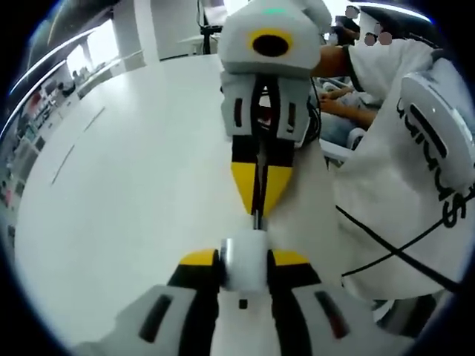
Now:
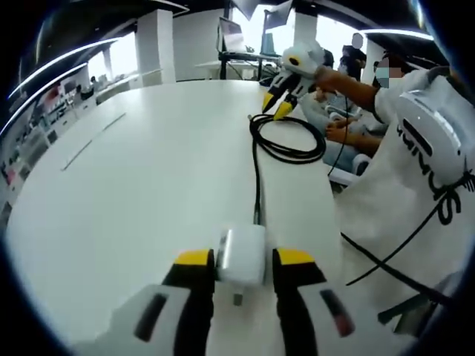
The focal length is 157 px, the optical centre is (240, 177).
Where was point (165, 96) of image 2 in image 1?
[146, 81]
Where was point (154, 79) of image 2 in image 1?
[137, 62]
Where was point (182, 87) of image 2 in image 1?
[165, 69]
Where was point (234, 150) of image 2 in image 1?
[225, 138]
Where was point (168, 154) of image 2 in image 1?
[154, 150]
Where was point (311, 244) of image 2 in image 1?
[311, 242]
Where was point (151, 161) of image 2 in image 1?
[138, 161]
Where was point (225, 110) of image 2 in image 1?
[212, 90]
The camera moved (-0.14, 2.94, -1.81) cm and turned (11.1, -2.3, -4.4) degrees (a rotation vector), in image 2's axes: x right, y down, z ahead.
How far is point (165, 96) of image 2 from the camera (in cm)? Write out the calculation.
In image 1: (146, 81)
Lens distortion: too large to triangulate
Depth by eye ≈ 49.4 cm
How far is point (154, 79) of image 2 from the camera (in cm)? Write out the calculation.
In image 1: (137, 62)
Lens distortion: too large to triangulate
Depth by eye ≈ 293.7 cm
